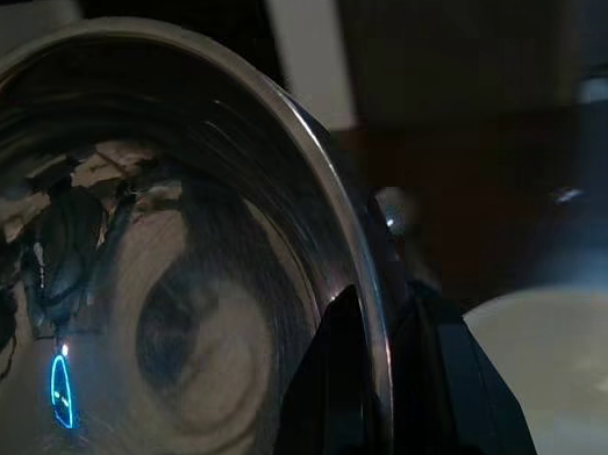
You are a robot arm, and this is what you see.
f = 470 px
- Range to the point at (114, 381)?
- 15.1 centimeters
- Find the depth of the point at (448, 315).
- 8.0 centimeters
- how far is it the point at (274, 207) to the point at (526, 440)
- 8.1 centimeters
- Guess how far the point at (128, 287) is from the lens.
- 15.4 centimeters
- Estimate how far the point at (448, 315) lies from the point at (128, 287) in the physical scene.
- 11.0 centimeters
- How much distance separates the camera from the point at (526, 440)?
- 6.3 centimeters
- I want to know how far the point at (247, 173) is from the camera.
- 12.8 centimeters
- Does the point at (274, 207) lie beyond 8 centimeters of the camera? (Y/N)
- Y
